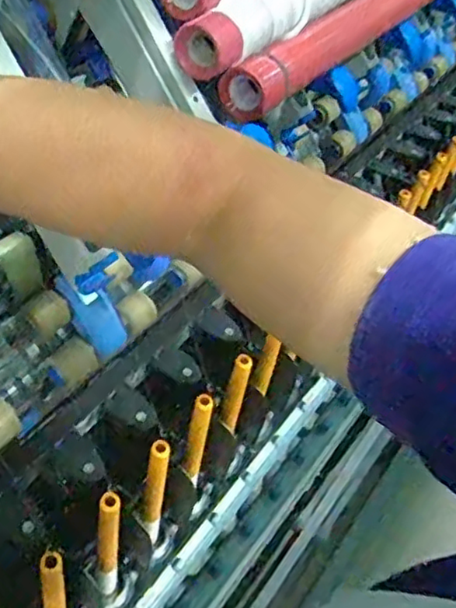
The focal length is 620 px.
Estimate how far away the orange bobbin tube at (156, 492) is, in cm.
64.2
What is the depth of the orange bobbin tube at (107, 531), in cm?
59.2
